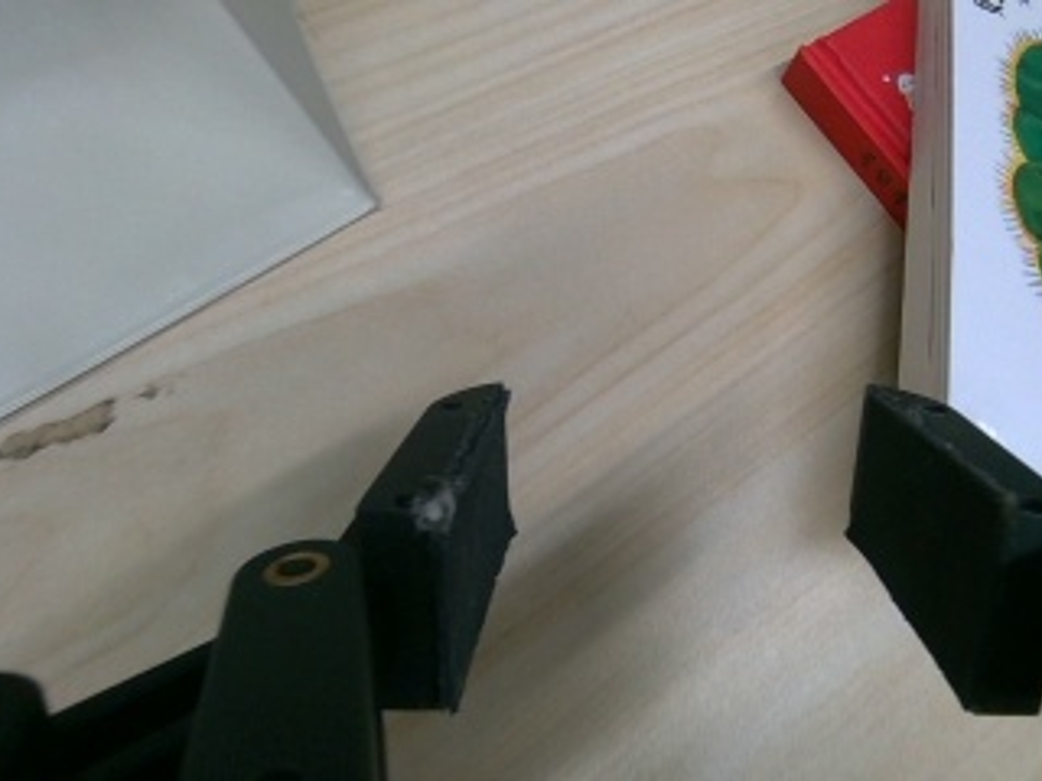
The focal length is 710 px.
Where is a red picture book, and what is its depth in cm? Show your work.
Position in the image: (861, 89)
Edges: (804, 108), (911, 114)
Size in pixels = sqrt((911 - 804)^2 + (114 - 108)^2) = 107 px
Real size ≈ 2.5 cm
Depth = focal length * real size / size in pixels = 710 * 2.5 / 107 = 16.6 cm
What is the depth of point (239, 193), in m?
0.137
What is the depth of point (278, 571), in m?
0.066
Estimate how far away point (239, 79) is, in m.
0.143
